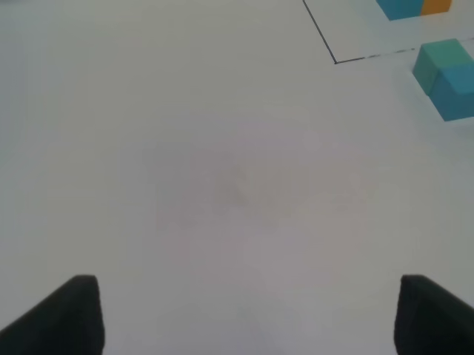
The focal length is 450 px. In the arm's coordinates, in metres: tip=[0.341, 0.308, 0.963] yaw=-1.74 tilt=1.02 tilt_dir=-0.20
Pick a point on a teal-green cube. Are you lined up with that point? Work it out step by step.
Teal-green cube: pixel (437, 55)
Spot straight below the gripper: below the picture
Error right in the picture ≈ 0.216 m
Error up in the picture ≈ 0.335 m
Picture right, in the arm's axes = (cos(yaw), sin(yaw)) = (cos(-1.74), sin(-1.74)) = (-0.168, -0.986)
Picture up, in the arm's axes = (-sin(yaw), cos(yaw)) = (0.986, -0.168)
Move = error right × picture right + error up × picture up = 0.216 × (-0.168, -0.986) + 0.335 × (0.986, -0.168) = (0.294, -0.269) m
Goal = tip + move = (0.341, 0.308) + (0.294, -0.269) = (0.635, 0.039) m
Distance to move = √(0.294² + (-0.269)²) = 0.398 m
Lined up (within 0.02 m)? 0.398 ≥ 0.02, so no
